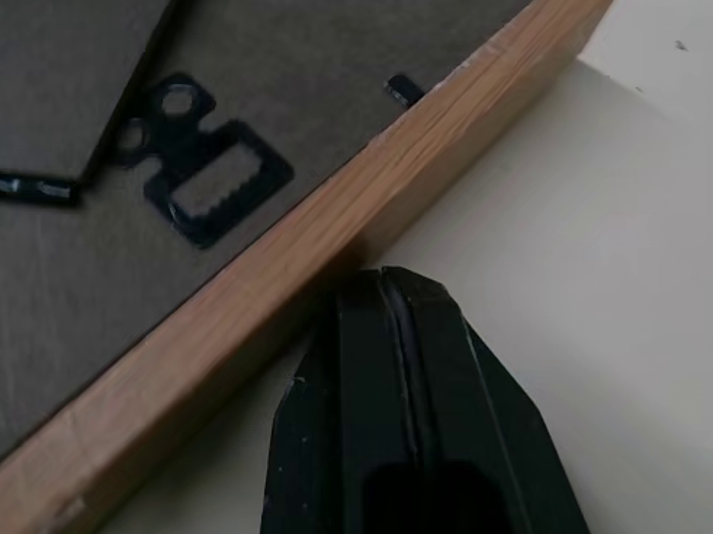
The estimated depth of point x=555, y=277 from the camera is 11cm.
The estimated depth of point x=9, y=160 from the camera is 8cm.
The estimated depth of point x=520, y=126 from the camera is 12cm.
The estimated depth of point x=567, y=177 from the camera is 11cm.
